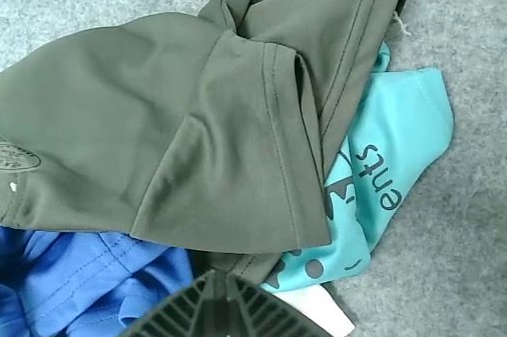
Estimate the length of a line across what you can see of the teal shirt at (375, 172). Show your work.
True size: about 14.2 cm
Opposite edges: (321, 282), (428, 69)
Apparent size = sqrt((428 - 321)^2 + (282 - 69)^2) = 238 px
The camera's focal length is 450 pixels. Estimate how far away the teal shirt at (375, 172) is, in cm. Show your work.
Distance from the camera = focal length * true size / apparent size = 450 * 14.2 / 238 = 26.8 cm
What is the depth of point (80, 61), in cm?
26.0
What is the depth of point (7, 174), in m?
0.220
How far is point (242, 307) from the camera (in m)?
0.117
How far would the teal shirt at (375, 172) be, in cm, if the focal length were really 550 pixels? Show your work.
Distance from the camera = focal length * true size / apparent size = 550 * 14.2 / 238 = 32.8 cm
